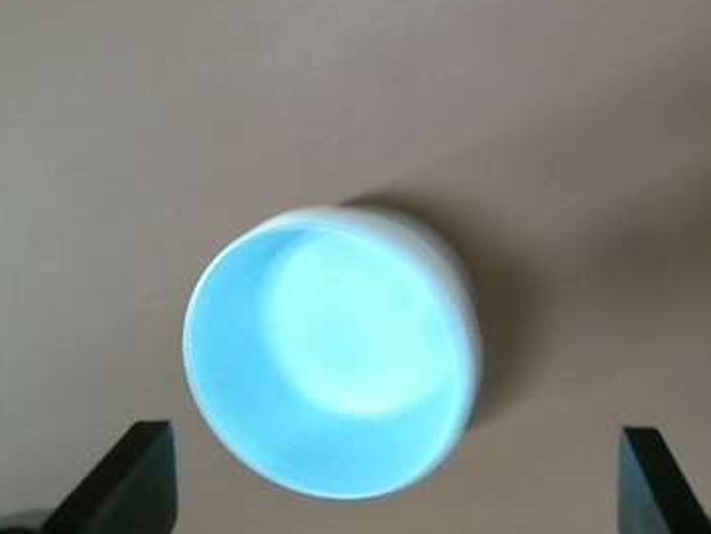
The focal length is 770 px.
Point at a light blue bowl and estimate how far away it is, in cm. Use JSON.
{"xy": [333, 333], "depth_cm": 34.1}
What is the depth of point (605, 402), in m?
0.342
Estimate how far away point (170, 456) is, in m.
0.149
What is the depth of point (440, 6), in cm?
32.3
